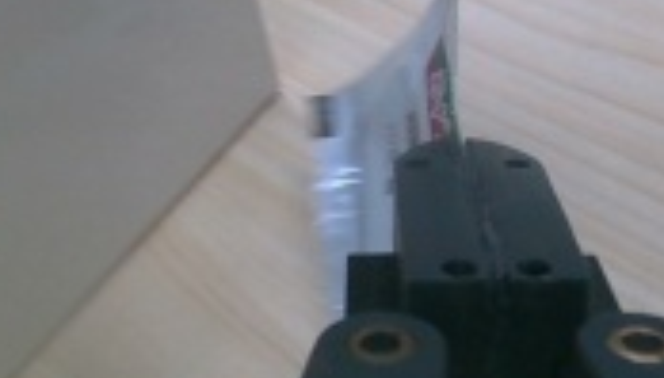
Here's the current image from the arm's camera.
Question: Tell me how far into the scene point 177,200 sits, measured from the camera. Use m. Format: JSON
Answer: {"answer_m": 0.197}

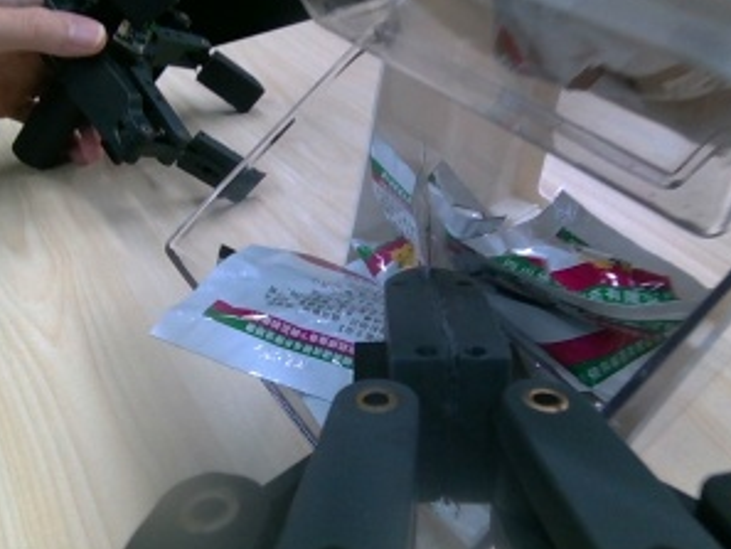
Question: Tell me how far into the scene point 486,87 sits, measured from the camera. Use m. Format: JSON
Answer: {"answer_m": 0.117}

